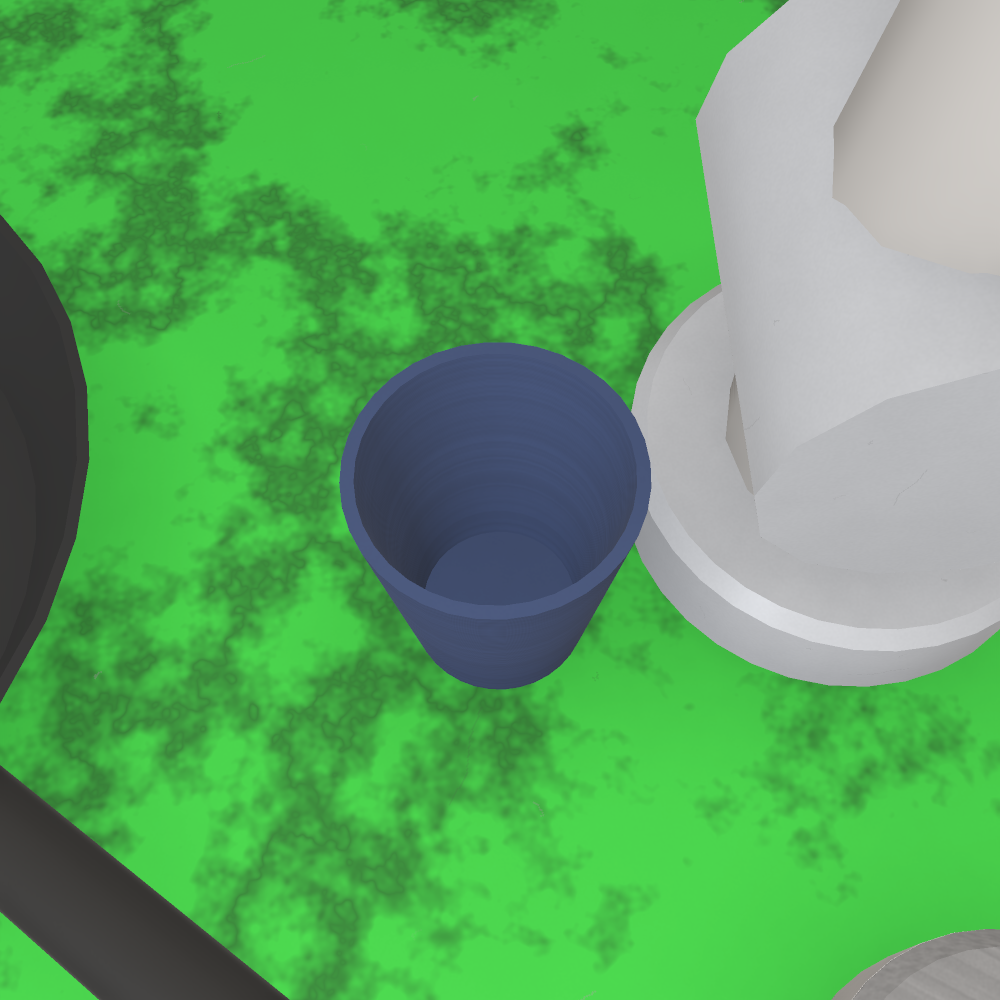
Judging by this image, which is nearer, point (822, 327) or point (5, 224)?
point (822, 327)

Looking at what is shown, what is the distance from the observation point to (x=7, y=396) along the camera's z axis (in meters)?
0.354

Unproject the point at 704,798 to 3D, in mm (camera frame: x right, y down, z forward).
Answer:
(51, 74, 306)

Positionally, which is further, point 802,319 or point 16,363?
point 16,363

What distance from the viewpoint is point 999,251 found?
7.85 inches

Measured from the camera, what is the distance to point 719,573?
0.970 ft

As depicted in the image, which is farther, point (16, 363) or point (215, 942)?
point (16, 363)

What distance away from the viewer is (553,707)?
1.039ft

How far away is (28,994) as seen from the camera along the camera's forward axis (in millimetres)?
288

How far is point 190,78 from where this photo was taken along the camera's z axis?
41.4 cm

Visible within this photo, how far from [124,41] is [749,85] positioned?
258 mm

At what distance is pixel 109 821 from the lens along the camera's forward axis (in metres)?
0.305

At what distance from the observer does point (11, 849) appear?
0.254 meters

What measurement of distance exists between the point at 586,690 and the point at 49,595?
13.3cm

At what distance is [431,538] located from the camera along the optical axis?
12.62 inches

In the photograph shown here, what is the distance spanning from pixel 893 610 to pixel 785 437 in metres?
0.088

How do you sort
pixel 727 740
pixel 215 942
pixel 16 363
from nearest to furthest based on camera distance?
pixel 215 942
pixel 727 740
pixel 16 363

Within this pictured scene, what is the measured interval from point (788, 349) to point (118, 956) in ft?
0.562

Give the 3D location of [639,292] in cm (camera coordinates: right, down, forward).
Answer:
(4.2, -6.3, 37.3)

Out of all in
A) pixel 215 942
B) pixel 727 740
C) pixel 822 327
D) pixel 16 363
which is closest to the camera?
pixel 822 327

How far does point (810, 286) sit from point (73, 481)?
17.8cm

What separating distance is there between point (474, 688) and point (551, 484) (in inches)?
2.25

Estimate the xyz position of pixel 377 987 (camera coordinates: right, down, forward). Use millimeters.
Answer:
(-29, 113, 288)
